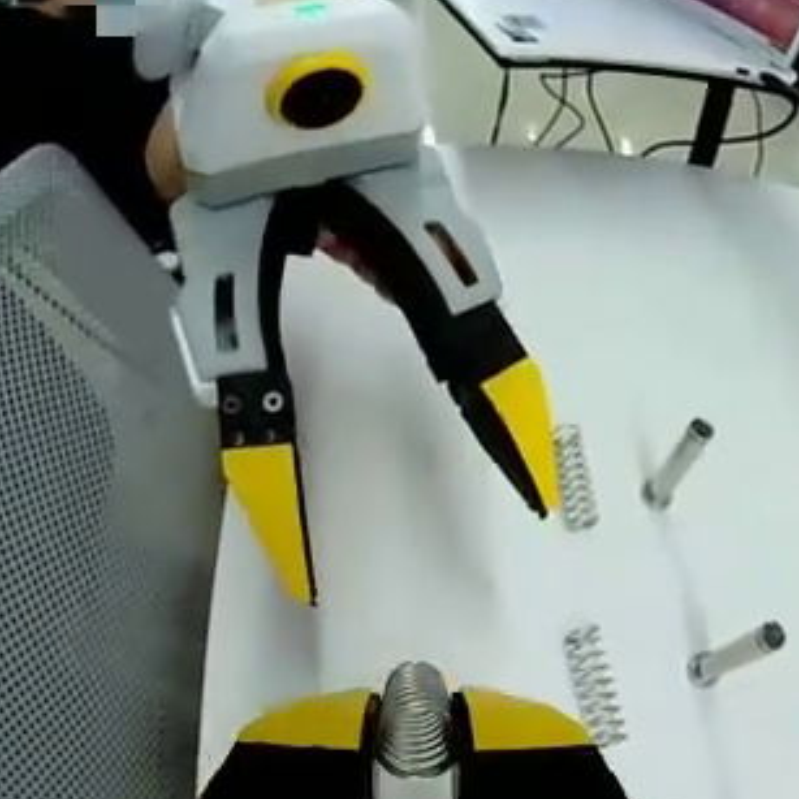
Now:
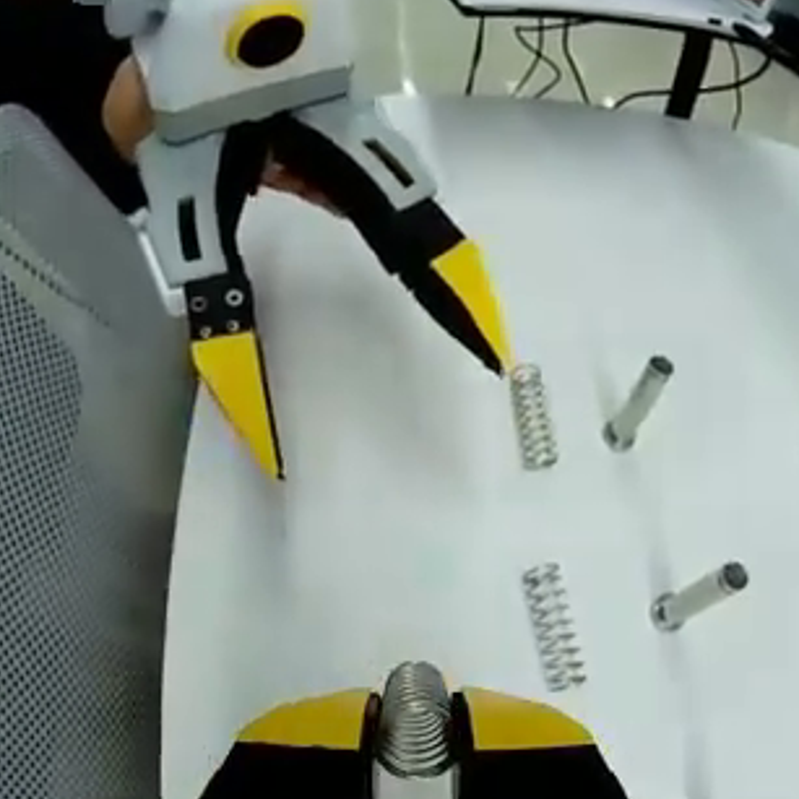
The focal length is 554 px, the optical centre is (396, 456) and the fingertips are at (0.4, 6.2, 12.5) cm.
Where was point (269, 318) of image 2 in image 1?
[308, 407]
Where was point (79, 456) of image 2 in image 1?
[114, 506]
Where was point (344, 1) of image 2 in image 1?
[412, 54]
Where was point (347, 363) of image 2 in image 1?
[389, 458]
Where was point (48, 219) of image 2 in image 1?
[84, 265]
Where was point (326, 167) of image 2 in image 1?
[382, 249]
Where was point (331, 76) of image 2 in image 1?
[393, 143]
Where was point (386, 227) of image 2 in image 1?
[439, 331]
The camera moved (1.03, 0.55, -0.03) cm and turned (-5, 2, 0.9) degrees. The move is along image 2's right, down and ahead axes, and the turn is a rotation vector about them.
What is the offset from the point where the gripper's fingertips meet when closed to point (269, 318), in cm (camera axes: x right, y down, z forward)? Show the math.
In image 1: (308, 407)
Lens distortion: too large to triangulate
Depth by eye ≈ 29.7 cm
Right of the camera ≈ -7.1 cm
Down from the camera ≈ -7.7 cm
From the fingertips = (right, down, depth) − fingertips = (-7.1, -7.7, 29.7) − (0.4, 6.2, 12.5) = (-7.5, -13.9, 17.2) cm
Between the fingers? no
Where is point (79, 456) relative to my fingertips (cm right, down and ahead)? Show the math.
In image 1: (114, 506)
Lens distortion: too large to triangulate
Depth by eye ≈ 22.8 cm
Right of the camera ≈ -14.8 cm
Down from the camera ≈ 0.0 cm
From the fingertips = (right, down, depth) − fingertips = (-14.8, 0.0, 22.8) − (0.4, 6.2, 12.5) = (-15.2, -6.2, 10.3) cm
Between the fingers? no
